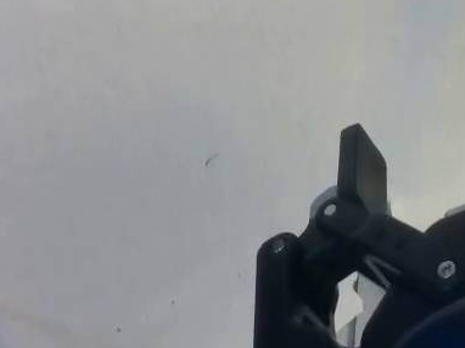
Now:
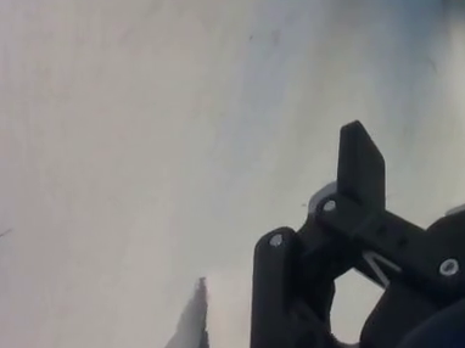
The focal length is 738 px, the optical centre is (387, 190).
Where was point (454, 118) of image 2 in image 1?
out of view
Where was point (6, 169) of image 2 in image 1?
[207, 101]
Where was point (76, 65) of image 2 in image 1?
[254, 1]
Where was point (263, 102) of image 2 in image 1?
[432, 26]
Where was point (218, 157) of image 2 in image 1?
[392, 84]
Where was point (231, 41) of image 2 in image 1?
out of view
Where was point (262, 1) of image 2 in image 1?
out of view
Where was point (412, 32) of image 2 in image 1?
out of view
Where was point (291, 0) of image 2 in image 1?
out of view
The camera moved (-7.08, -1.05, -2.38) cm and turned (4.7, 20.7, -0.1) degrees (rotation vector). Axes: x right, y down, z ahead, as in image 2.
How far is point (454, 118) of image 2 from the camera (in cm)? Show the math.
Match in image 1: out of view, so can't triangulate
Depth ≈ 61.9 cm
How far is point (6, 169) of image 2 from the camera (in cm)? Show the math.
Match in image 1: (207, 101)
Lens distortion: too large to triangulate
Depth ≈ 51.3 cm
